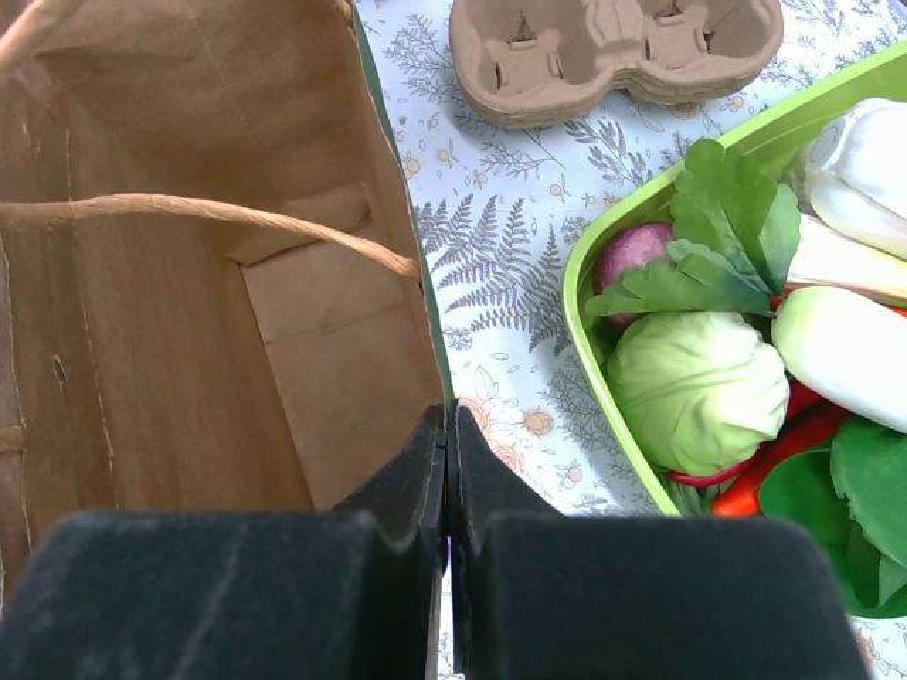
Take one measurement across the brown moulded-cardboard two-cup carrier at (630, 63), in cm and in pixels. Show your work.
Real span: about 20.2 cm
Opposite edges: (455, 63), (767, 63)
Span in pixels = 767 - 455 = 312 px
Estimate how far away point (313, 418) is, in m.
0.378
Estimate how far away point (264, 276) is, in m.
0.387
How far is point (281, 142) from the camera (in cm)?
26.7
